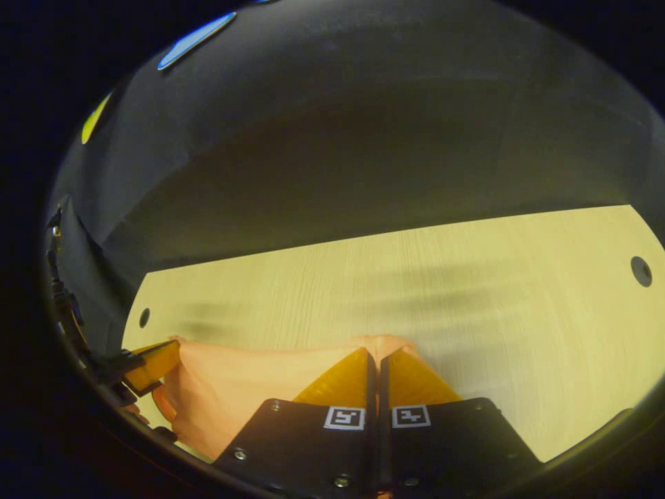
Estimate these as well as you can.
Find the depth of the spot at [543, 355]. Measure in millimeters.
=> Depth: 114 mm.
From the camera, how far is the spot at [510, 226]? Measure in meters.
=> Approximately 0.237 m.
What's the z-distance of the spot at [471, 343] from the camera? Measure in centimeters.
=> Its depth is about 16.5 cm.
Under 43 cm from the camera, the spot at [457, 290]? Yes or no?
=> Yes
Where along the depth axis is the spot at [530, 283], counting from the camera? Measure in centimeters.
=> 17.3 cm from the camera.
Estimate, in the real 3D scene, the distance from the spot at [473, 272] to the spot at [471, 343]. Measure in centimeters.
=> I get 9.7 cm.
